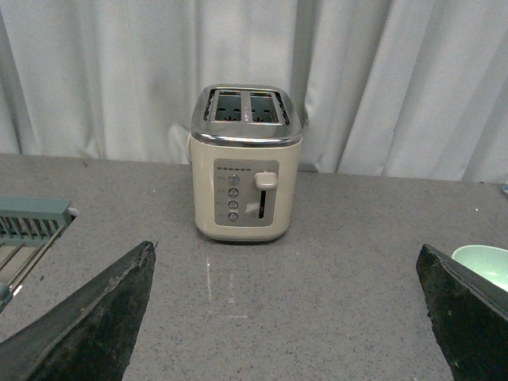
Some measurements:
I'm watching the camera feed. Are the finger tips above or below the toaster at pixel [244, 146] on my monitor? Below.
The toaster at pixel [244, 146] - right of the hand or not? Nope.
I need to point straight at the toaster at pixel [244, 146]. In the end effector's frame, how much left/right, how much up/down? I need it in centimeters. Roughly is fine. Left by 2 cm, down by 8 cm.
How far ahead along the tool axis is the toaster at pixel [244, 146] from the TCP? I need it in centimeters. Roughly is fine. 29 cm.
